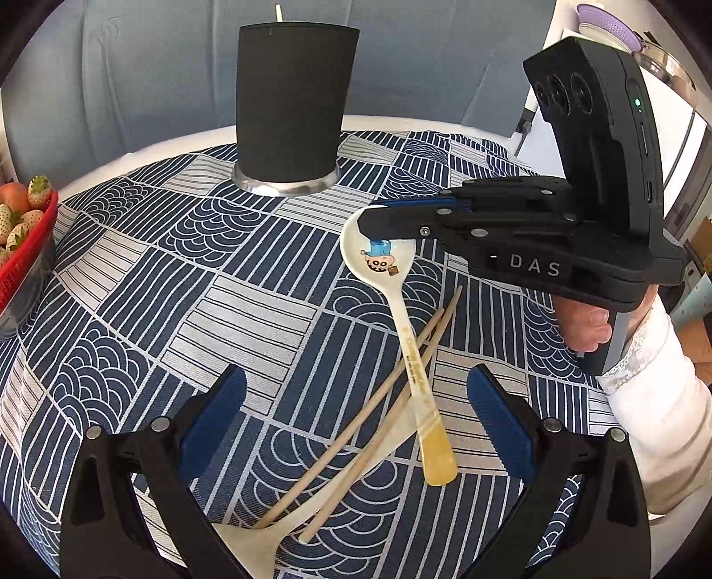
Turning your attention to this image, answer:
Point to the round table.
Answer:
(133, 267)

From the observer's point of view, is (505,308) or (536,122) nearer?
(505,308)

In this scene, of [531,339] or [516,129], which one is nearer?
[531,339]

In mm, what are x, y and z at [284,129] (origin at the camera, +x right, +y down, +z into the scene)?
(-59, -133, 195)

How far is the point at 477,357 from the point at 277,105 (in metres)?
0.24

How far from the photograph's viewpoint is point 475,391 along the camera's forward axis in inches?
3.89

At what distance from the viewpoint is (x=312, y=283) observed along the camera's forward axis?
0.18 m

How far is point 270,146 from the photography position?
206 millimetres

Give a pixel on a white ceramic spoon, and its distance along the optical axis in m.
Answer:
(392, 285), 0.153 m

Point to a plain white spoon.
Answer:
(249, 538)

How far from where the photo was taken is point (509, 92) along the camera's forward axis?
494mm

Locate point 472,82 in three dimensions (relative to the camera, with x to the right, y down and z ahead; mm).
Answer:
(264, -464, 441)

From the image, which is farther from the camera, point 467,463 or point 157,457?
point 467,463

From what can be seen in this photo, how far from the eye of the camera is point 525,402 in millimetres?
75

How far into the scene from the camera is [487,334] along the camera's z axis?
175 mm

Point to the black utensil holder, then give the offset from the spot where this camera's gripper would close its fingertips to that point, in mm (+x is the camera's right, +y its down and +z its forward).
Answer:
(293,111), offset (-49, -179, 53)

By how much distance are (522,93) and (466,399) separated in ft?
2.68

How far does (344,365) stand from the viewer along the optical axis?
0.478 feet

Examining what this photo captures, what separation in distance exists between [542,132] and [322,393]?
0.93 m

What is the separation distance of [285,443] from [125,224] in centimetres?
23.8

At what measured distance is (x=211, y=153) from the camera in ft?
0.90
